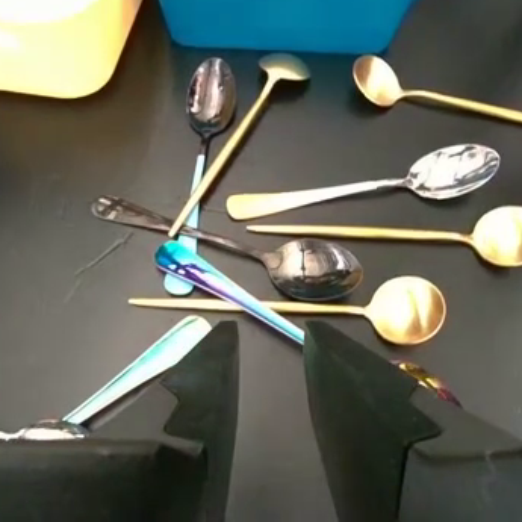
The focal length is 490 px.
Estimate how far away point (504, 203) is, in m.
0.310
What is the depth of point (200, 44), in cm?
37.2
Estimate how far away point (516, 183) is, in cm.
31.6
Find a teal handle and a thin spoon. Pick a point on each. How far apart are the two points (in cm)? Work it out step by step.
Teal handle: at (161, 350), depth ≈ 27.5 cm
Thin spoon: at (456, 168), depth ≈ 30.3 cm
Offset across the image ≈ 20.9 cm
Depth offset = 30.3 - 27.5 = 2.8 cm
Total distance = √(offset across the image² + depth offset²) = √(20.9² + 2.8²) = 21.1 cm
